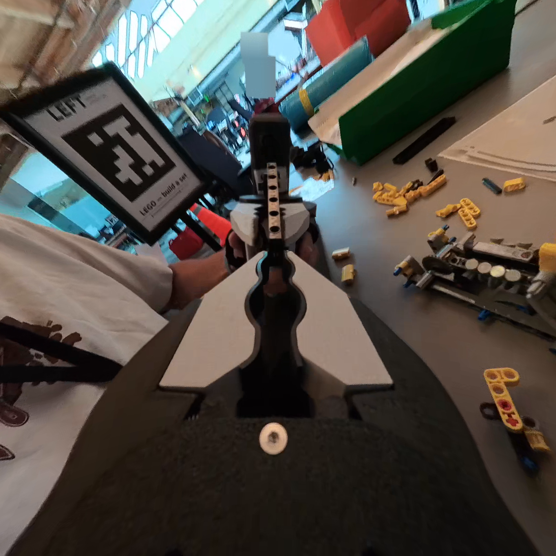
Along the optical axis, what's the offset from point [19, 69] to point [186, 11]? 640 mm
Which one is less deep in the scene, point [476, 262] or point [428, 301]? point [476, 262]
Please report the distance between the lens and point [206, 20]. 4331 mm
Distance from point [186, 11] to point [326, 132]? 6107 mm
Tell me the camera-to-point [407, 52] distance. 502 mm
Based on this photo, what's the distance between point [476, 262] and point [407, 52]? 593 mm
